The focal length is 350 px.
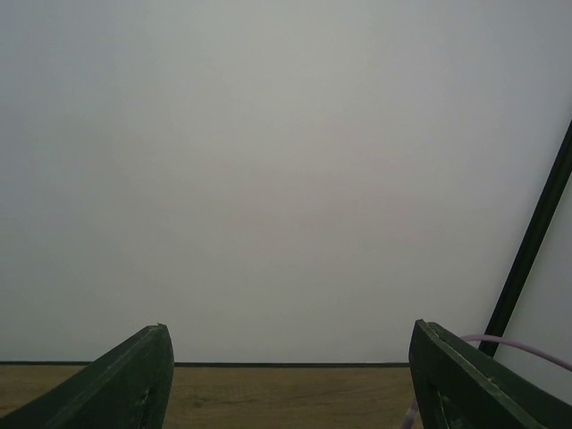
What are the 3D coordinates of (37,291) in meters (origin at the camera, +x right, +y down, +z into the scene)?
(-0.415, 0.122, 0.570)

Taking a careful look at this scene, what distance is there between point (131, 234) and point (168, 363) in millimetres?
549

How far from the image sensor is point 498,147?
2.540 ft

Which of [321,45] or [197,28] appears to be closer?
[197,28]

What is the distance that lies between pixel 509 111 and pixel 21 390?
40.70 inches

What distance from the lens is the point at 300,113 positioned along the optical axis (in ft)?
2.03

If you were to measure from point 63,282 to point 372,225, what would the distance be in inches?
22.76

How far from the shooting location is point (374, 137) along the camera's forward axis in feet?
2.22

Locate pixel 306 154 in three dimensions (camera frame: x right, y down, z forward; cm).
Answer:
(3.0, -11.6, 64.4)

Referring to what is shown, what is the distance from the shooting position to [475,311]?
0.90 metres

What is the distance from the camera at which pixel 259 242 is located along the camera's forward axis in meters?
0.67

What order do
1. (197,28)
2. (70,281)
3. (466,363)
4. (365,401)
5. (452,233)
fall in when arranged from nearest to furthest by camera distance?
1. (466,363)
2. (197,28)
3. (70,281)
4. (365,401)
5. (452,233)

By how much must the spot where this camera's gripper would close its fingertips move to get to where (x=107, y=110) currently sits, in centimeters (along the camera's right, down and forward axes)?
(-27.7, -19.7, 43.2)

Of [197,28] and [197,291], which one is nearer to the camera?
[197,28]

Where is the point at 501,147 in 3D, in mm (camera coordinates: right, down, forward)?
(475, -158, 776)

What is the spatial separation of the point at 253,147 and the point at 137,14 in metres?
0.26

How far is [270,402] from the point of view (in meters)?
0.61

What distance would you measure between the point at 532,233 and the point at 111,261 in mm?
949

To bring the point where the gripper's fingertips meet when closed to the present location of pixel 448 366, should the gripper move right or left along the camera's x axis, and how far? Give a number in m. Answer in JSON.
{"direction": "right", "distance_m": 0.033}

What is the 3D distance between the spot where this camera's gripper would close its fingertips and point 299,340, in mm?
703

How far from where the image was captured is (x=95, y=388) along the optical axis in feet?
0.20

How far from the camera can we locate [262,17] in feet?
1.81

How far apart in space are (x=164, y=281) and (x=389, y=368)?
53.9 centimetres

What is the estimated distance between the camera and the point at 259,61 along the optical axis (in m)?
0.57

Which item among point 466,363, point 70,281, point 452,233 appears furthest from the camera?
point 452,233

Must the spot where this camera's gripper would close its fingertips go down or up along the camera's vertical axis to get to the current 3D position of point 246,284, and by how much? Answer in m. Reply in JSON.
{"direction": "down", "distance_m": 0.096}

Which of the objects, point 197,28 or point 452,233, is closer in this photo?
point 197,28
